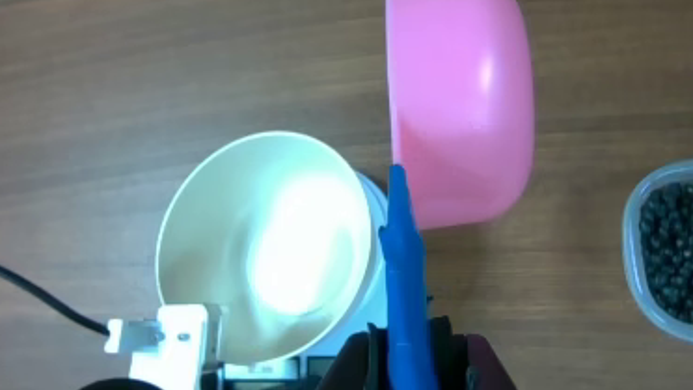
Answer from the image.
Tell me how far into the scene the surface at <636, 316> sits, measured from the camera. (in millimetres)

432 millimetres

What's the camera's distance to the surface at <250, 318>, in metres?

0.495 metres

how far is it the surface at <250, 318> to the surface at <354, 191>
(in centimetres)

14.0 centimetres

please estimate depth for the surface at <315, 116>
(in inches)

22.8 inches

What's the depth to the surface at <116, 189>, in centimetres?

63.9 centimetres

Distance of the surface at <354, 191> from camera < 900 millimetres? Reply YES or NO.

YES

